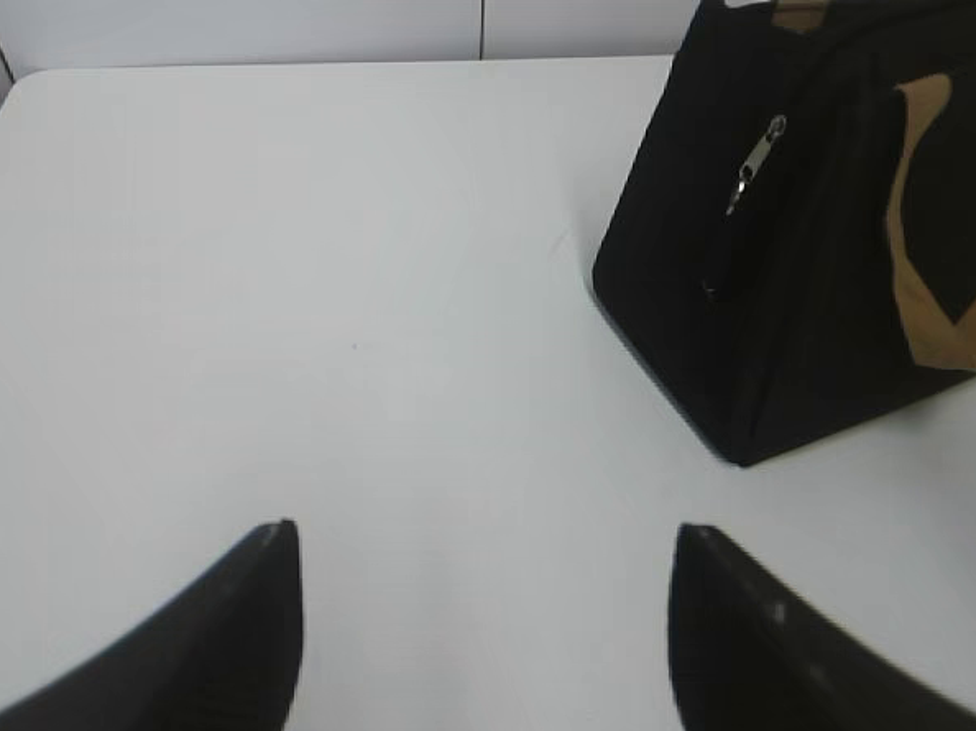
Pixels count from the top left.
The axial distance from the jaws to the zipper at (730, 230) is 25.5 centimetres.
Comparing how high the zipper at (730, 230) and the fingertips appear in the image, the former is higher.
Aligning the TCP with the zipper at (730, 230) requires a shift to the right.
